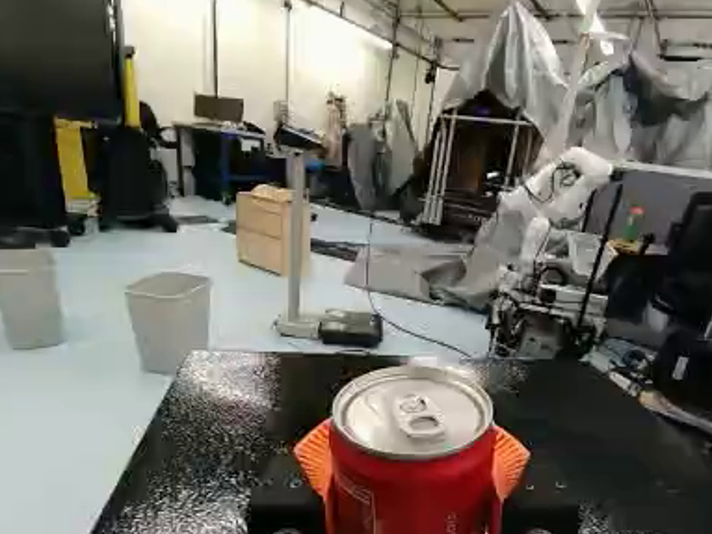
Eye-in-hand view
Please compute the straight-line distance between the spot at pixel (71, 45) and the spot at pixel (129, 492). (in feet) 12.0
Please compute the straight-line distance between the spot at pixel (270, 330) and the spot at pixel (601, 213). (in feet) 7.5
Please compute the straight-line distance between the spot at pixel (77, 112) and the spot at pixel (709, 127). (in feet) 14.7
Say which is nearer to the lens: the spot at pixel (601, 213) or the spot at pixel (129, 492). spot at pixel (129, 492)
